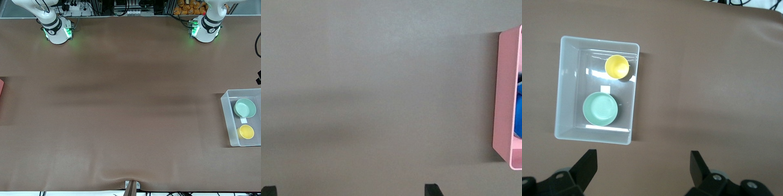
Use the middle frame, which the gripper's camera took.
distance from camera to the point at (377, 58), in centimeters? 62.1 cm.
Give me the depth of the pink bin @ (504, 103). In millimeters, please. 613 mm.
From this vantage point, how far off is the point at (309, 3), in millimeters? 586 mm.
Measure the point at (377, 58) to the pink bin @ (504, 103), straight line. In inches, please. 12.6 in.
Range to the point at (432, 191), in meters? 0.141 m.
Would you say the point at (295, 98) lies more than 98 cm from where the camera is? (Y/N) N.
